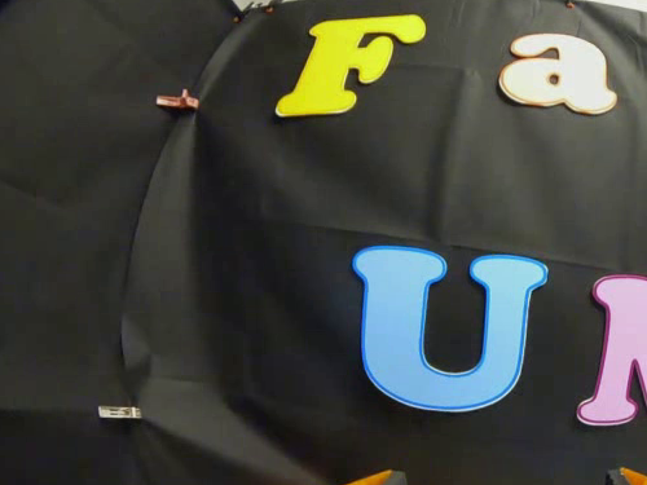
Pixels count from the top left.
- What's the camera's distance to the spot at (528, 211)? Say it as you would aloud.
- Sixty-four centimetres.
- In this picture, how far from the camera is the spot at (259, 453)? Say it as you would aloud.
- Seventy-nine centimetres.
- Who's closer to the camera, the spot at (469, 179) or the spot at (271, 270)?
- The spot at (469, 179).
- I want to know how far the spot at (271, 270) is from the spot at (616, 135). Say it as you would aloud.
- Seventy-one centimetres.
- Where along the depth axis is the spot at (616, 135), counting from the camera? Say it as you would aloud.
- Sixty-one centimetres.
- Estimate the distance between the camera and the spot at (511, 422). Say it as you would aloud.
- Sixty-two centimetres.
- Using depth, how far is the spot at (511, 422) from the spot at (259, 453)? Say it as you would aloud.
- Fifty-three centimetres.
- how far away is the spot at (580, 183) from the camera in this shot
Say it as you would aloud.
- Sixty-two centimetres.
